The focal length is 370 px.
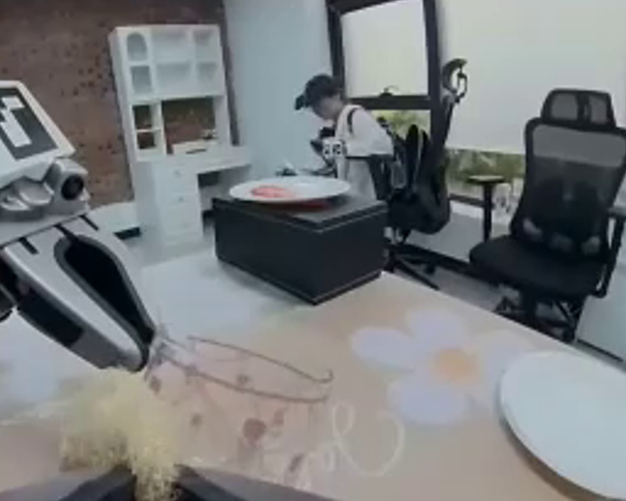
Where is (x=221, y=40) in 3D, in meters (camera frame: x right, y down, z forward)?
(-0.742, -2.052, 3.324)

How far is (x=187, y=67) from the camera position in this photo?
10.009 ft

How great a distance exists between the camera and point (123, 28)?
2571mm

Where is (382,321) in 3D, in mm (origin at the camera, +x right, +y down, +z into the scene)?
(73, 71, 398)

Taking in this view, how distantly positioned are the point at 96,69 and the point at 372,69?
2280 mm

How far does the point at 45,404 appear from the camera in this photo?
0.747 ft

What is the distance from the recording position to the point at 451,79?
1984 millimetres

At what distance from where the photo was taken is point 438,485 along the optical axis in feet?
0.706

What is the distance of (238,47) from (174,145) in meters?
1.143

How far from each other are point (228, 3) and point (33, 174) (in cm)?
391.7

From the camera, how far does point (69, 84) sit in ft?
8.287

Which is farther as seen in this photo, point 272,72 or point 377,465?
point 272,72

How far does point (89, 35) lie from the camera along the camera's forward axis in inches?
100.42

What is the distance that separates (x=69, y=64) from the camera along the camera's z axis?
8.164 feet

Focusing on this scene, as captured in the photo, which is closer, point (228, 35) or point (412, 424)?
point (412, 424)

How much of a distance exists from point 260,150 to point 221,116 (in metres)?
0.504

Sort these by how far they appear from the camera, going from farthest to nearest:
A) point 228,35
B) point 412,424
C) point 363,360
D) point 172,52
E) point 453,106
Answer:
point 228,35 > point 172,52 > point 453,106 > point 363,360 > point 412,424

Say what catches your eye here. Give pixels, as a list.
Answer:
- yellowish scrubber (123,436)
